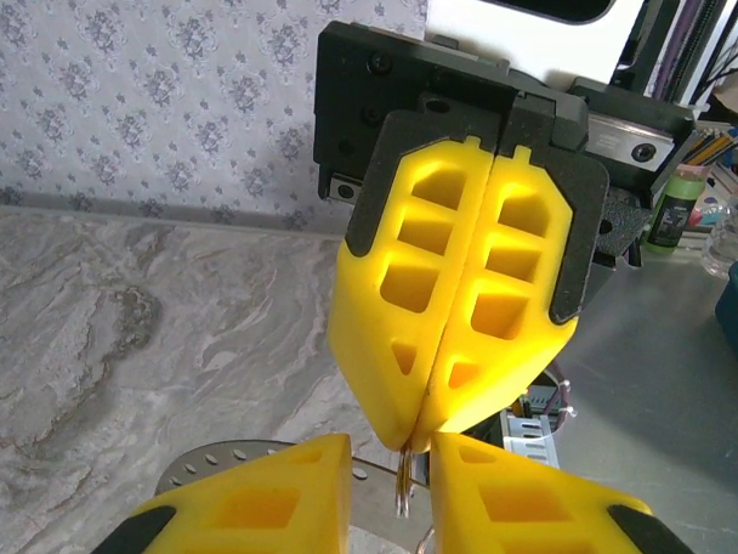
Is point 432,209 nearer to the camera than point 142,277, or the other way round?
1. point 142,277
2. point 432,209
2
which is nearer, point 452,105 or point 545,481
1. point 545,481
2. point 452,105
1
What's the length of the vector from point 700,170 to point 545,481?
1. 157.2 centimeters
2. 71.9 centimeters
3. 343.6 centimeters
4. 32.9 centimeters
2
